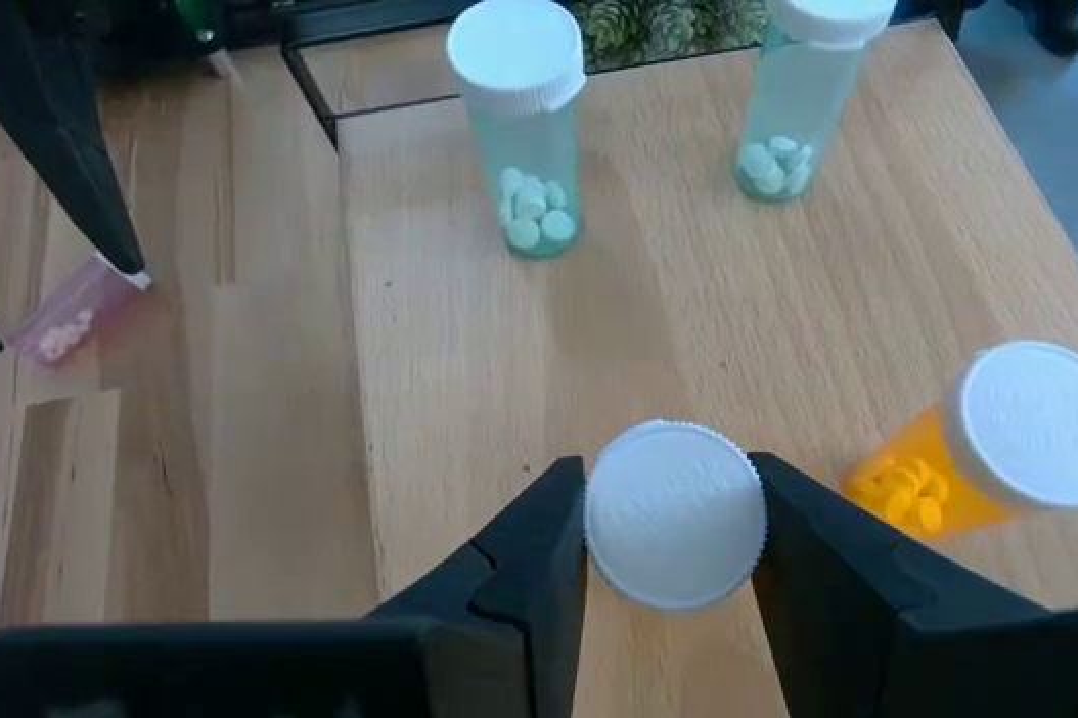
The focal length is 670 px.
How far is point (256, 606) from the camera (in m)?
0.284
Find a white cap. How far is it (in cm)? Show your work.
Position in the image: (516, 37)
Edges: (448, 57), (581, 57)
Size in pixels = 581 - 448 = 133 px
Physical size: about 2.6 cm
Distance from the camera = focal length * physical size / size in pixels = 670 * 2.6 / 133 = 13.1 cm
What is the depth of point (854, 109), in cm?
20.0
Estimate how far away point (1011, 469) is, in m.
0.096
